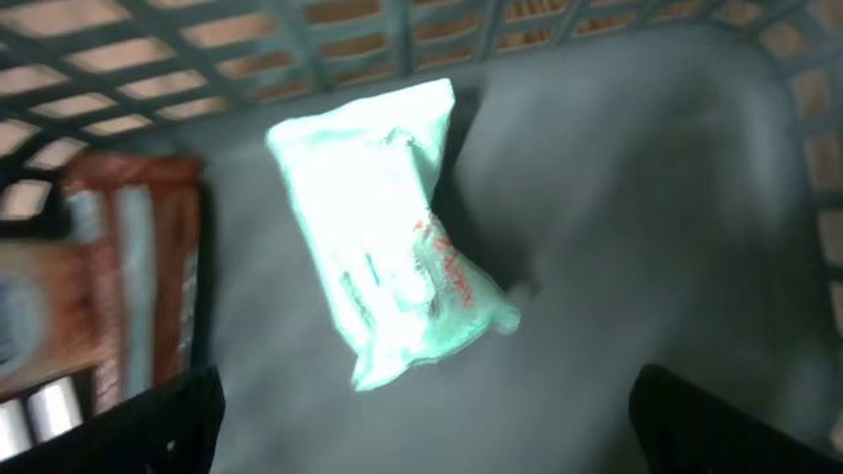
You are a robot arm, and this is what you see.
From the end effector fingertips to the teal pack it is 8 centimetres.
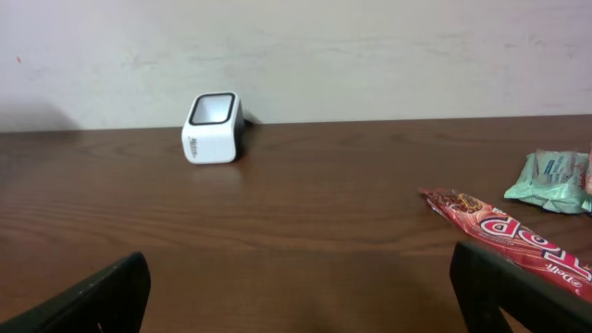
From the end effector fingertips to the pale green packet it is 38 centimetres.
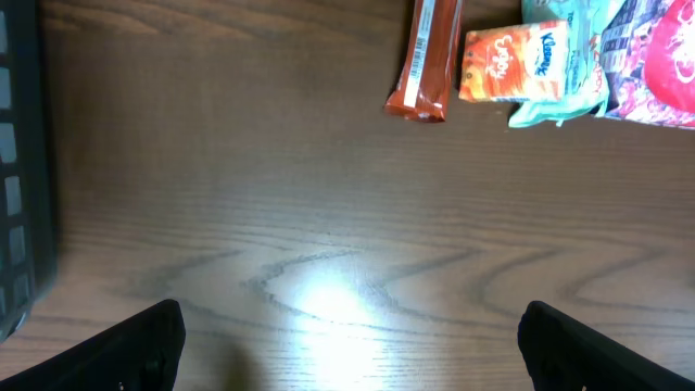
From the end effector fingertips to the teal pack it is 29 centimetres.
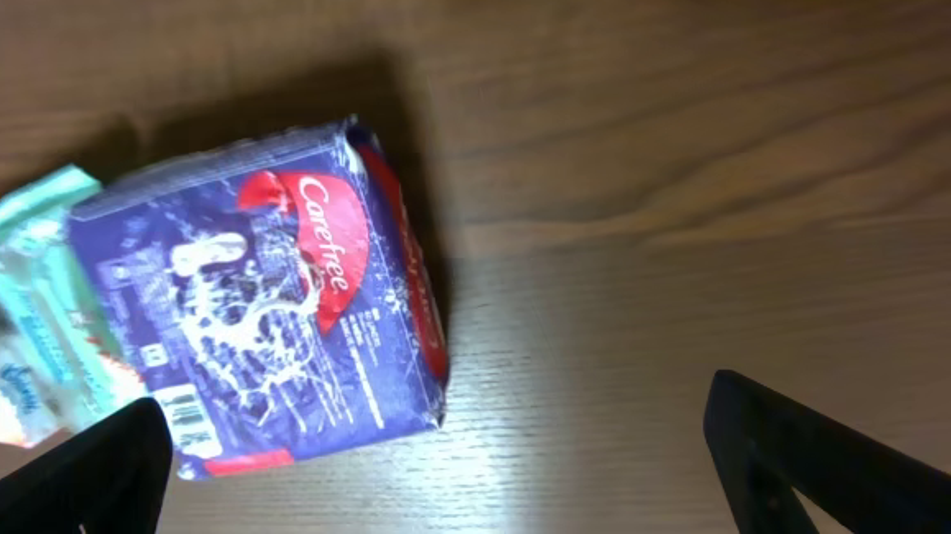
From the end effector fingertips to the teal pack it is 20 centimetres.
